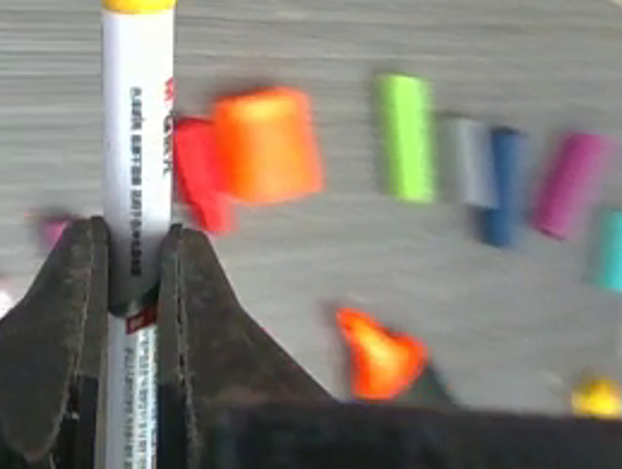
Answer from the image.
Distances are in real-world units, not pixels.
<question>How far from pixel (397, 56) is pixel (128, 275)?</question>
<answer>21.3 cm</answer>
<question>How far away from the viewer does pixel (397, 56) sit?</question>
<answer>32.2 cm</answer>
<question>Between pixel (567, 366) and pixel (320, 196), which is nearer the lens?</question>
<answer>Pixel (320, 196)</answer>
